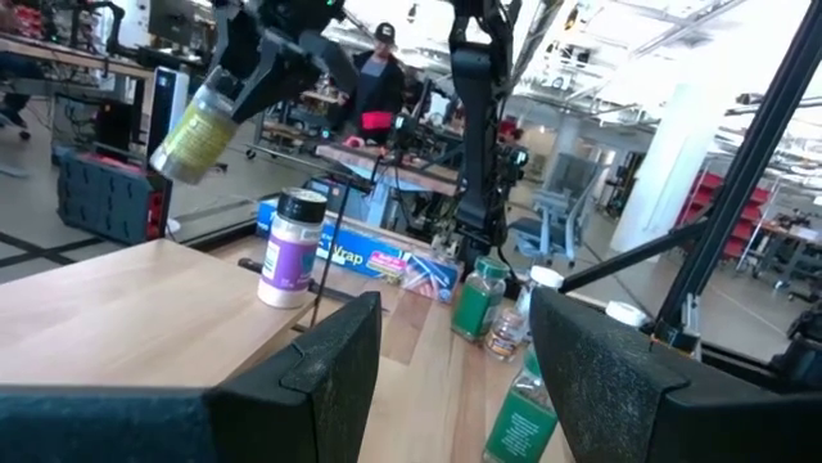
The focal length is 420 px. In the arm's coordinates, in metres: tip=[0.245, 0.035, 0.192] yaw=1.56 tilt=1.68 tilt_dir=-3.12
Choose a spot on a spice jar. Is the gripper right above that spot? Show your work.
Spice jar: at (193, 131)
Going straight down, the gripper lands: below the picture
Error right in the picture: about -0.206 m
Error up in the picture: about 0.259 m
Picture right, in the arm's axes = (cos(yaw), sin(yaw)) = (cos(1.56), sin(1.56)) = (0.011, 1.000)
Picture up, in the arm's axes = (-sin(yaw), cos(yaw)) = (-1.000, 0.011)
Move = error right * picture right + error up * picture up = -0.206 * (0.011, 1.000) + 0.259 * (-1.000, 0.011) = (-0.261, -0.203) m
New position = tip + move = (0.245, 0.035) + (-0.261, -0.203) = (-0.016, -0.168) m
Distance to move = sqrt((-0.261)^2 + (-0.203)^2) = 0.331 m
Lined up (within 0.02 m)? 0.331 >= 0.02, so no
